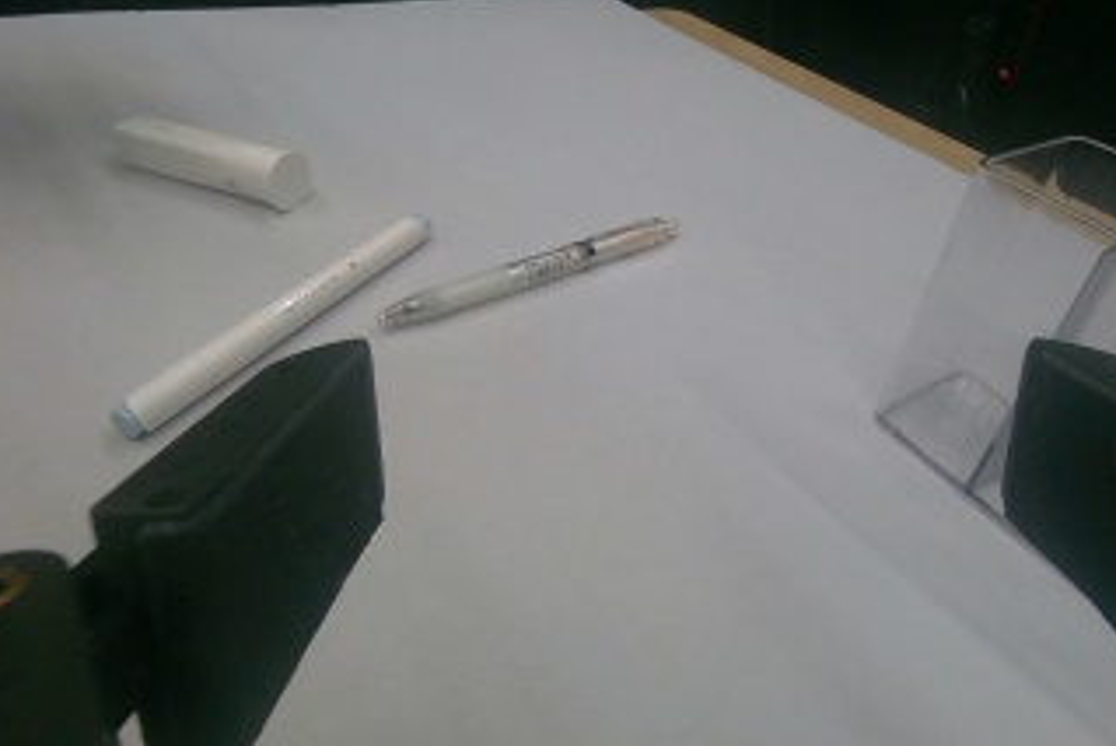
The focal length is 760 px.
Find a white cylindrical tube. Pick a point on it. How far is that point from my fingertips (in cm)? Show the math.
Where the fingertips would meet: pixel (672, 369), depth ≈ 11.2 cm
White cylindrical tube: pixel (260, 173), depth ≈ 32.5 cm
Forward = object depth − fingertip depth = 32.5 − 11.2 = 21.3 cm
Right of the fingertips ≈ -16.0 cm
Down from the fingertips ≈ -7.2 cm
Straight-line distance = √(forward² + right² + down²) = √(21.3² + (-16.0)² + (-7.2)²) = 27.6 cm
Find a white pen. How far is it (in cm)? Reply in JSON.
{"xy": [173, 390], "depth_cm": 23.2}
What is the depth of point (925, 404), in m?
0.26
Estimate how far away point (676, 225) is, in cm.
36.0
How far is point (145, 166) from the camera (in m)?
0.35
